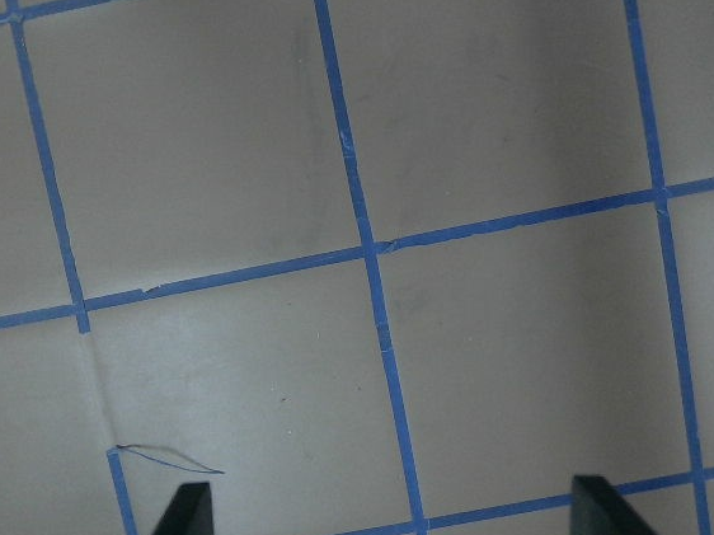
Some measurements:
### I'm checking: point 567,437 further than 96 cm from the camera?
Nope.

### Could you estimate how far point 235,367 is from the camera?
49.2 cm.

### depth from camera for point 125,212
48.2 cm.

### Is point 178,507 more in the foreground than point 114,156?
Yep.

